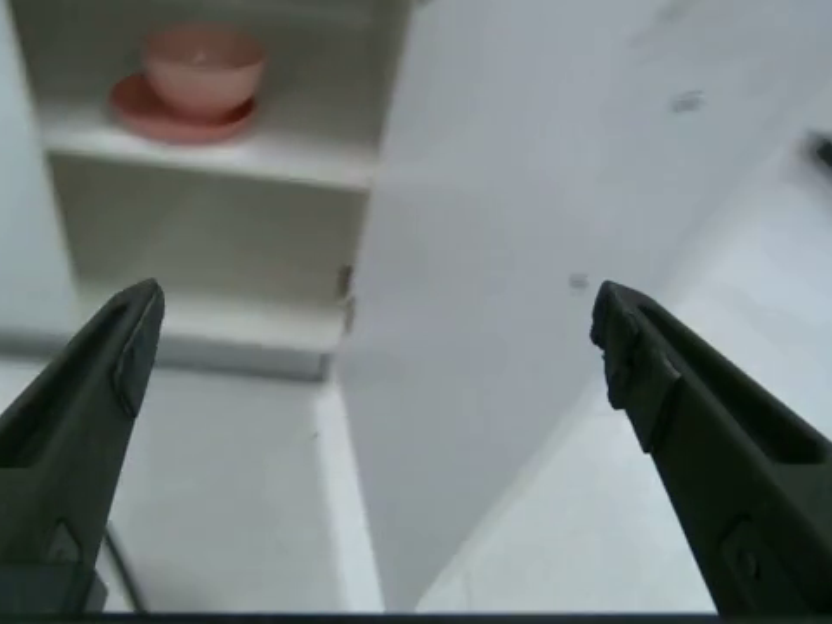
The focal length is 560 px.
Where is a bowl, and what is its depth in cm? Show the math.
Pixel: (203, 80)
Edge pixels: (144, 65), (259, 78)
Span in the image = √((259 − 144)² + (78 − 65)²) = 116 px
Actual span ≈ 12.2 cm
Depth = focal length × actual span / span in the image = 560 × 12.2 / 116 = 58.9 cm
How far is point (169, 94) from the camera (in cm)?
60.9
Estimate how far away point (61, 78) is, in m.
0.65
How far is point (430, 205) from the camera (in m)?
0.49
